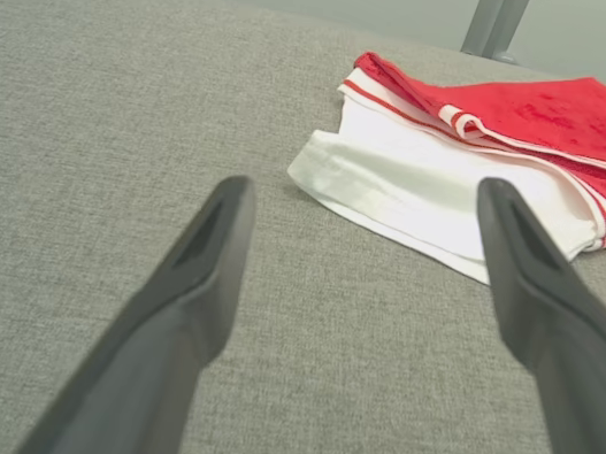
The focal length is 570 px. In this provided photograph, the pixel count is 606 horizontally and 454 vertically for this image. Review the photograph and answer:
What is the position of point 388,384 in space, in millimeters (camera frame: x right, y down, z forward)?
(29, 52, 193)

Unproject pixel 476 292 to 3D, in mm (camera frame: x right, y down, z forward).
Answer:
(69, 26, 223)

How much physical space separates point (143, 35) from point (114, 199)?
0.142 metres

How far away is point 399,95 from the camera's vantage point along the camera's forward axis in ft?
0.971

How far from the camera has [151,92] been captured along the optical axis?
28.1 cm

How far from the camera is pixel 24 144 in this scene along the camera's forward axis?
9.52 inches

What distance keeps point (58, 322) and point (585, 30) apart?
742 mm

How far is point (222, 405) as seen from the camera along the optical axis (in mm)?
180

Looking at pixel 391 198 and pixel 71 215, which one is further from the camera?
pixel 391 198

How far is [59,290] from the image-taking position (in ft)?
0.646

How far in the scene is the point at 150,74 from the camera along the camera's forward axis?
29.4cm

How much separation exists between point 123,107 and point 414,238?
5.90 inches

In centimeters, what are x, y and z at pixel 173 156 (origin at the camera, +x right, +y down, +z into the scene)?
(-5.7, -3.1, 24.9)

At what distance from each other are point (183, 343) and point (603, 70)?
32.22 inches

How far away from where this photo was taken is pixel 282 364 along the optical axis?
0.628 feet

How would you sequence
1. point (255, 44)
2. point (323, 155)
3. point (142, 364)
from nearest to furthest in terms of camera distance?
point (142, 364)
point (323, 155)
point (255, 44)

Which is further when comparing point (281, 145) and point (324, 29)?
point (324, 29)

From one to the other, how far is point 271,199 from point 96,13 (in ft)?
0.615

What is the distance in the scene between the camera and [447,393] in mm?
193

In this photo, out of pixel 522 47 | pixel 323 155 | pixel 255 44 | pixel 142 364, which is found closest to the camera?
pixel 142 364

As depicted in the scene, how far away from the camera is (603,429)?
0.064 metres

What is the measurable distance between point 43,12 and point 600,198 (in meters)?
0.321
